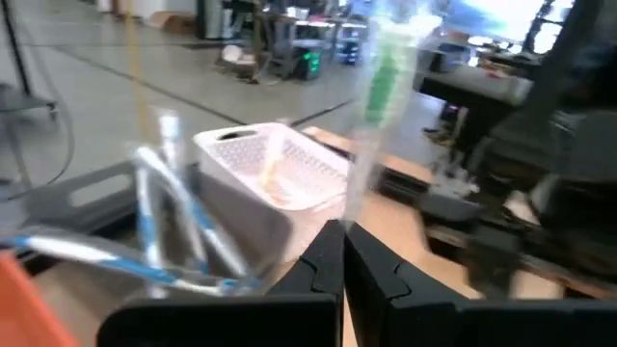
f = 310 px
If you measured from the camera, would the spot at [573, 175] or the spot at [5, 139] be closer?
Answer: the spot at [573, 175]
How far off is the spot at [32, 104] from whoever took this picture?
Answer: approximately 7.2 feet
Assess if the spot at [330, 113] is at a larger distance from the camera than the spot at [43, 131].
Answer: yes
